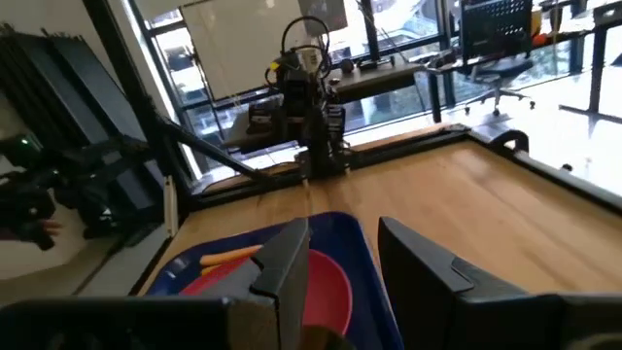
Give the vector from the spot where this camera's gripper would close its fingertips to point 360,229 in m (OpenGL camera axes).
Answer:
(0.059, -0.071, -0.404)

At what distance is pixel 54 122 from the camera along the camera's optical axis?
2.367m

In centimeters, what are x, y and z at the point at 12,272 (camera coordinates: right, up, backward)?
(-235.7, -75.5, -241.9)

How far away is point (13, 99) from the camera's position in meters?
2.285

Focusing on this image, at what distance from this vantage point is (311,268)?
451mm

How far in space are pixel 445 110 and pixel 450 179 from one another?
3293 mm

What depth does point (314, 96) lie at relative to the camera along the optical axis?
598 millimetres

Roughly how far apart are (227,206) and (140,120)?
0.913 ft

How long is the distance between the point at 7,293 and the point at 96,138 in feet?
4.265

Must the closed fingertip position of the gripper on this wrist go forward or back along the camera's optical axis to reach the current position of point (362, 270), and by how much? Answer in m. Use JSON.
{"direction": "forward", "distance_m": 0.339}

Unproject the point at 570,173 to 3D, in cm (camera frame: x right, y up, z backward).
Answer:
(42.6, 0.2, -52.5)

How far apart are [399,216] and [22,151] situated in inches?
31.23

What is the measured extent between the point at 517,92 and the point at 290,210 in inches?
145.67

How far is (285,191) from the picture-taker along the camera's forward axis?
0.781 m

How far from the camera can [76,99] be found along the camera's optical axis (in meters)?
2.448

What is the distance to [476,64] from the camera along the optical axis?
87.82 inches

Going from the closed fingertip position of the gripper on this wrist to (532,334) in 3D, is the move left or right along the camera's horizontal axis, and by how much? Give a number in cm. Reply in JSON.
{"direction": "right", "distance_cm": 1.8}

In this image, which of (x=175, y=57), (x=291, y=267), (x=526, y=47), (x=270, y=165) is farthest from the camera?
(x=175, y=57)

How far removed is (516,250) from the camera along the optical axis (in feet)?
1.357

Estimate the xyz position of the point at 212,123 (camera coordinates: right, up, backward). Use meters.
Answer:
(-1.202, 0.584, -3.616)

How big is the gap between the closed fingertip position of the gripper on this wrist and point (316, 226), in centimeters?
47.5

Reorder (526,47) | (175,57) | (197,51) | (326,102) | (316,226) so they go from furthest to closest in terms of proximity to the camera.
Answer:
1. (175,57)
2. (197,51)
3. (526,47)
4. (326,102)
5. (316,226)

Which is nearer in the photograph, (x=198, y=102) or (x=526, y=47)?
(x=526, y=47)

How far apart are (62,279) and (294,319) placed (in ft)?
9.889

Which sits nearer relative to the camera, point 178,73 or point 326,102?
point 326,102

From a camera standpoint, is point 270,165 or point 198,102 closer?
point 270,165

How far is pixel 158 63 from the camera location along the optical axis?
3.339 meters
